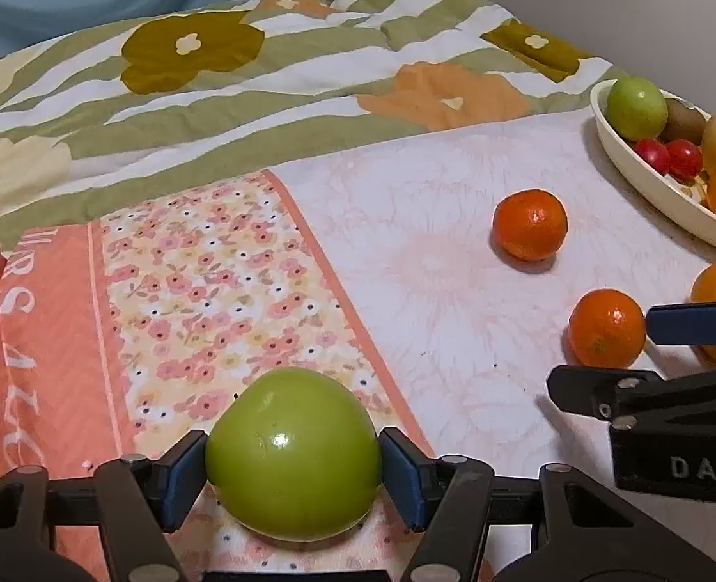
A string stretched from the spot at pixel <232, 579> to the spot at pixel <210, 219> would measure 22.0 centimeters.
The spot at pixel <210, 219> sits 25.2 centimeters from the camera.
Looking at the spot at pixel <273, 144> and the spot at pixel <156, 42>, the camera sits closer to the spot at pixel <273, 144>.
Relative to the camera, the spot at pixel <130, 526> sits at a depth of 6.9 centimeters.
